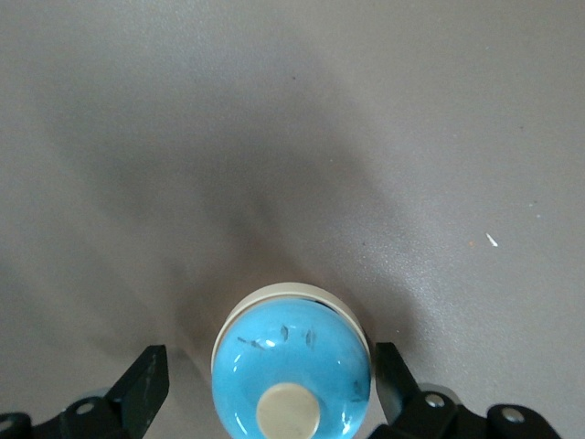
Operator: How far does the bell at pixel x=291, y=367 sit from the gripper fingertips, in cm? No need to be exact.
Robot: Estimated at 5 cm.
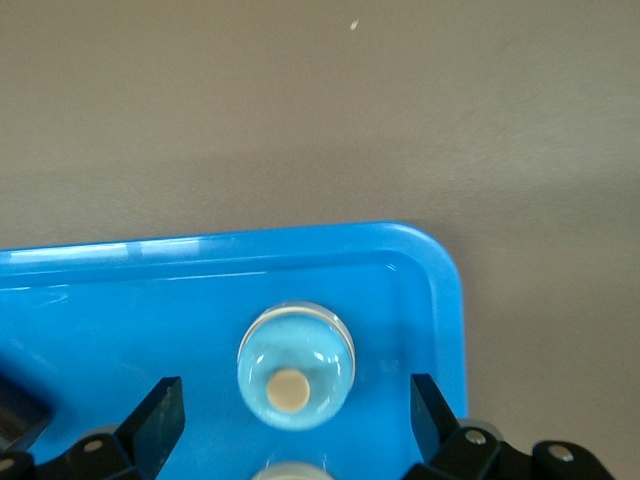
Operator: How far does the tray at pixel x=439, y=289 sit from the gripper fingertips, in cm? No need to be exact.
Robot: Estimated at 8 cm.
